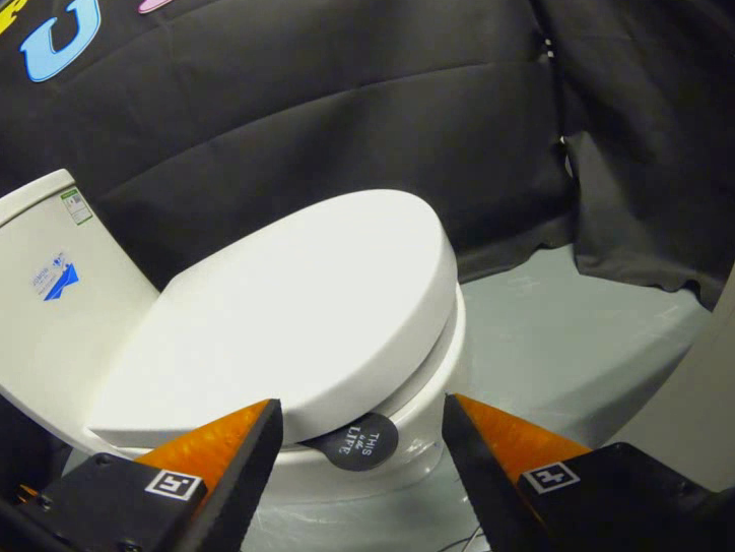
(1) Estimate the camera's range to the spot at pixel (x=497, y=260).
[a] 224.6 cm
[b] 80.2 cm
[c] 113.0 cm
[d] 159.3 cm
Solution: c
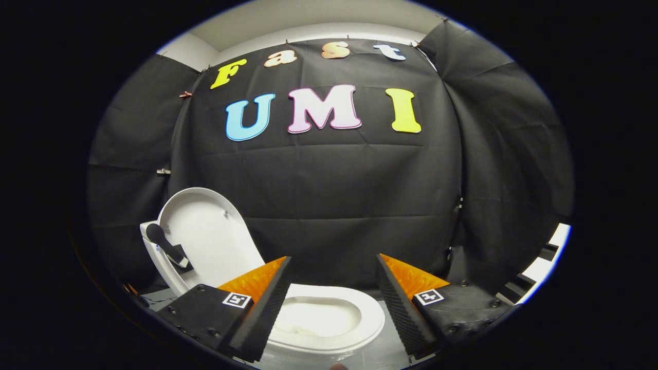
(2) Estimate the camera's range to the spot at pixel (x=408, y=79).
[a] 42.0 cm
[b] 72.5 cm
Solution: b
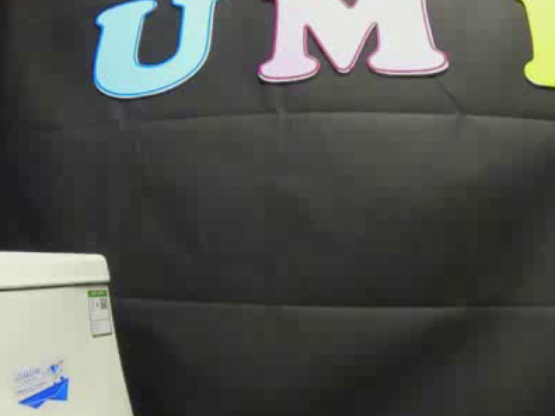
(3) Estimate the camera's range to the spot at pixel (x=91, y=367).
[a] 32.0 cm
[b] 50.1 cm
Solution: b
